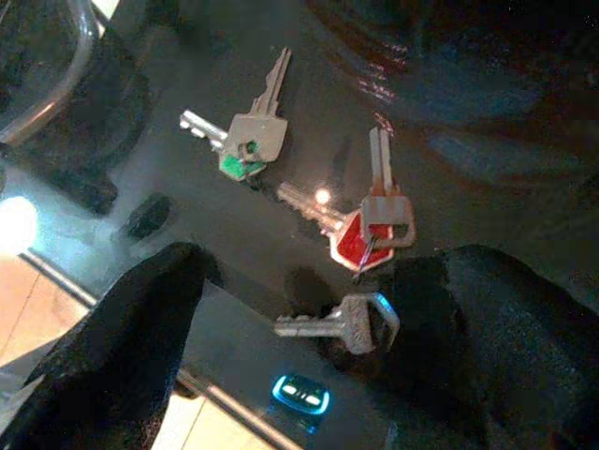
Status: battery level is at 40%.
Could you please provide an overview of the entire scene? Several metal keys rest on a dark, reflective surface, with two pairs of overlapping keys and another key lying nearer the gripper. Two dark gripper fingers extend into the lower part of the view, and bright lights are reflected in the surface. A light-coloured tiled floor is visible beyond the edge of the surface at the lower left.
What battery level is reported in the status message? The reported battery level is 40%.
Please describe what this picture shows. The picture shows several metal keys, including one with a green head and one with a red head, lying on a dark, glossy surface between two black gripper fingers.
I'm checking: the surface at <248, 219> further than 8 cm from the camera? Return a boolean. true
